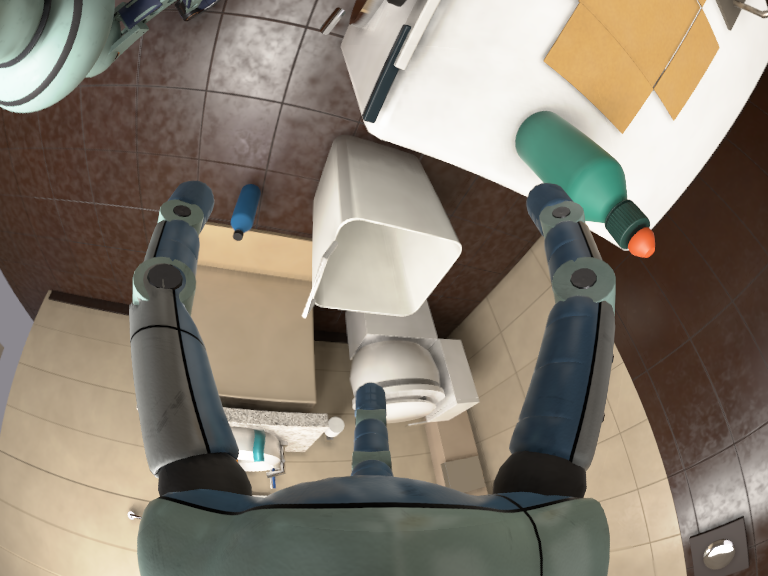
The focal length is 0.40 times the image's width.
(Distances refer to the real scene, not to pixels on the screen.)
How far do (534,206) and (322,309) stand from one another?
6.219ft

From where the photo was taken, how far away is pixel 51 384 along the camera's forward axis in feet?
3.335

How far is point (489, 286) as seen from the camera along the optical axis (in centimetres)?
202.7

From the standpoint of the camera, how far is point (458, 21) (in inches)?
8.18

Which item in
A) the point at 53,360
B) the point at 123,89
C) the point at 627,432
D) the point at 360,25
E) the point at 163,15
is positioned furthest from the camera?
the point at 53,360

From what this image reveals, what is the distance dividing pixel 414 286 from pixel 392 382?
0.569m

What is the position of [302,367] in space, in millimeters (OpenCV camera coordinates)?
(-367, 358, 1334)

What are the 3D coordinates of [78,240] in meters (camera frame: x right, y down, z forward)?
(-1.712, -0.266, 1.121)

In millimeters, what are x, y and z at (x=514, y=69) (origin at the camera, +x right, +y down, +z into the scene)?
(136, -229, 248)

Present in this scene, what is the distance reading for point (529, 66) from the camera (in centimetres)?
24.5

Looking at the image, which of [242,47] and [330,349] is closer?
[242,47]

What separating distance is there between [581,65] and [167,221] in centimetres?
39.8

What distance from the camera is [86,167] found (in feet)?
2.833

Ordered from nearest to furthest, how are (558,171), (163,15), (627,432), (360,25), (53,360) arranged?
1. (558,171)
2. (360,25)
3. (163,15)
4. (627,432)
5. (53,360)

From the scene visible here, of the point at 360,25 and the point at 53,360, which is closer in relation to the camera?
the point at 360,25

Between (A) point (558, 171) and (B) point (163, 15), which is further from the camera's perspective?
(B) point (163, 15)

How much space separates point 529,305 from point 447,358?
0.602m

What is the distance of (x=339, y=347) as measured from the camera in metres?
2.115

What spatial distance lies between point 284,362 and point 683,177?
1.496 m

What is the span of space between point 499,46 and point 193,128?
1161 mm

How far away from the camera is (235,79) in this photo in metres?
0.832

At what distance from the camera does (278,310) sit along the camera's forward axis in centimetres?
147.3

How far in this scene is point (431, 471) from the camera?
1.751 m
